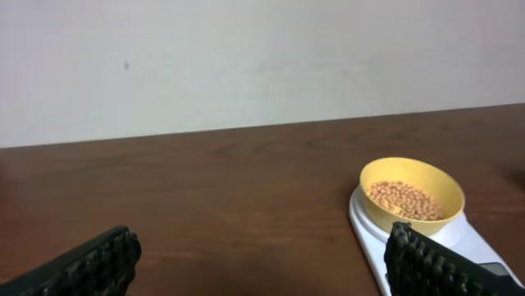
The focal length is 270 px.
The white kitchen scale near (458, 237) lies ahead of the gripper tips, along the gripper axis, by 7.0 in.
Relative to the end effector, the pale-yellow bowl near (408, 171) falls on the right.
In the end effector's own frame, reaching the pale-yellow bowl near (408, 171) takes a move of 8.3 in right, 5.0 in down and 10.3 in forward.
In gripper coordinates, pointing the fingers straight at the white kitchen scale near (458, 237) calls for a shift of 9.6 in right and 6.8 in down.
